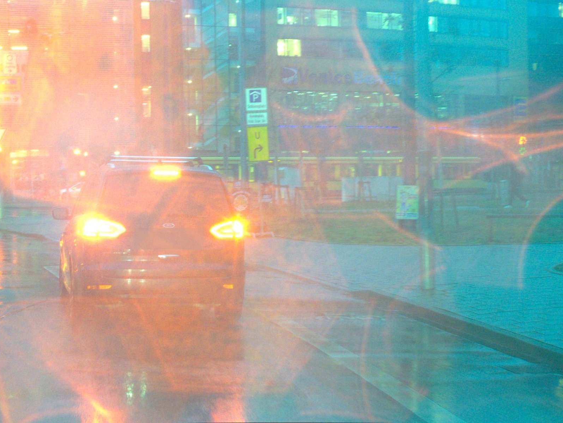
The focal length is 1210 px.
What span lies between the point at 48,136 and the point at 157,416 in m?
42.4

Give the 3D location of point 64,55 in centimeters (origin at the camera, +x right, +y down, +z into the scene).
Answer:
(-951, -679, 5277)

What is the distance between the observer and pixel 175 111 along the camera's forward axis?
30651 mm

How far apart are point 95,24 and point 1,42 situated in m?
4.13

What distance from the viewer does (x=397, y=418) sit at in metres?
8.12

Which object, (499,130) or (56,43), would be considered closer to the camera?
(56,43)

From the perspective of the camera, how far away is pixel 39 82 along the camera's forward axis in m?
52.7

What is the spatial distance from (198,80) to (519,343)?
20.2m

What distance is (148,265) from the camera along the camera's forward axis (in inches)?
465

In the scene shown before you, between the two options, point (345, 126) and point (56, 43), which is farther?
point (56, 43)

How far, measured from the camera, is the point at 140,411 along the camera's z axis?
1173 centimetres

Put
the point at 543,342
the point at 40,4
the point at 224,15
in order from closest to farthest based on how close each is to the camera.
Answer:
the point at 543,342, the point at 224,15, the point at 40,4

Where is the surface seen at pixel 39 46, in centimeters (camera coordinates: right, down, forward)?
(-1053, -712, 5254)

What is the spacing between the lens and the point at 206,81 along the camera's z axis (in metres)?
30.7

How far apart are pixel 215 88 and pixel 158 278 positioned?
19163 millimetres

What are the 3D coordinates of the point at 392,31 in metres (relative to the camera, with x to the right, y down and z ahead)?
(2.80, -4.51, 30.47)

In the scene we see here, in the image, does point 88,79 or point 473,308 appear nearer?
point 473,308

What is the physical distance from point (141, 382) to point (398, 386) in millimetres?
3341

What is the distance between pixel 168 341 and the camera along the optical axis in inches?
470

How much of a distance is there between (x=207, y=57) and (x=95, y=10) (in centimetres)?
2347

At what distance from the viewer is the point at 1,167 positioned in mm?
52517

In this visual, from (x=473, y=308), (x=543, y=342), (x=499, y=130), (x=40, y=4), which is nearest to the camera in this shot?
(x=543, y=342)

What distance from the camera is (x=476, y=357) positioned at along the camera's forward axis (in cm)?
1085
